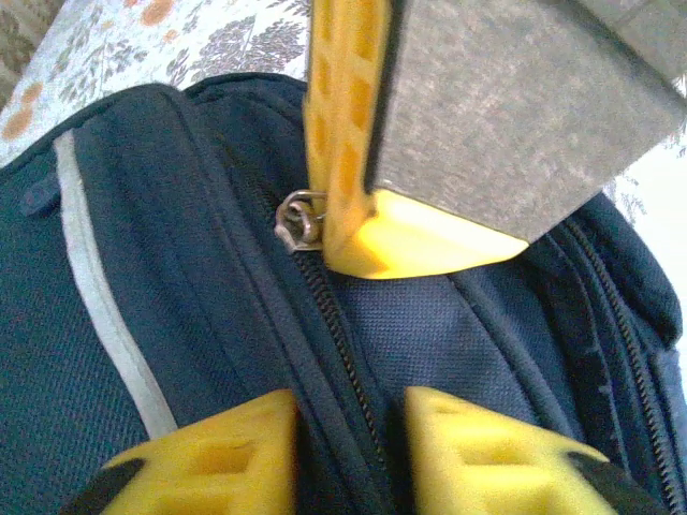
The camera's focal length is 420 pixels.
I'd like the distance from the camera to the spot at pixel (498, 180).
6.5 cm from the camera.
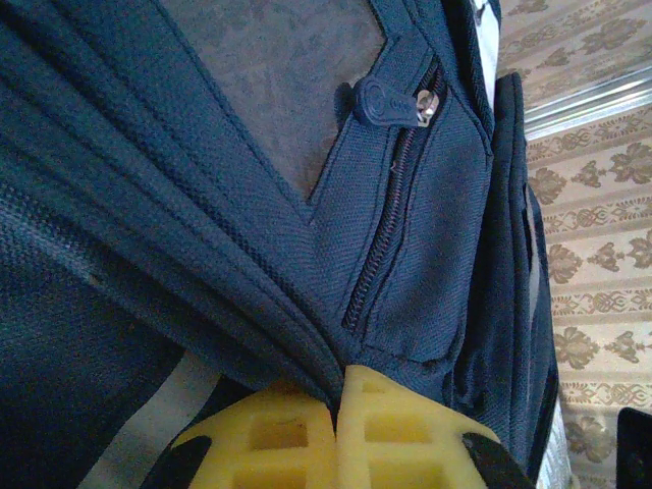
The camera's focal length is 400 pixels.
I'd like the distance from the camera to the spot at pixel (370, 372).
8.6 cm from the camera.
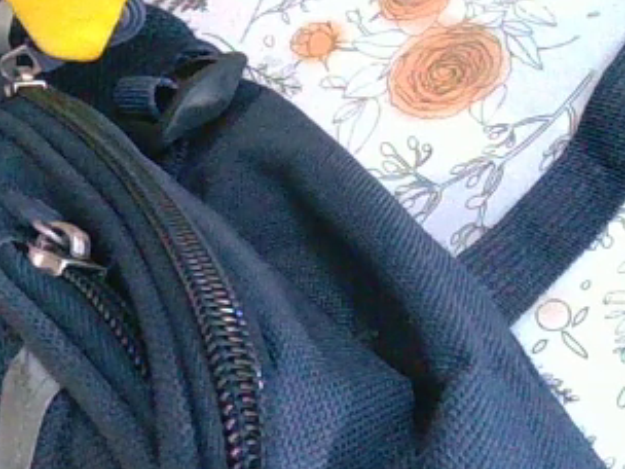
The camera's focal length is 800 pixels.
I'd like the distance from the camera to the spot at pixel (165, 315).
9.8 cm from the camera.
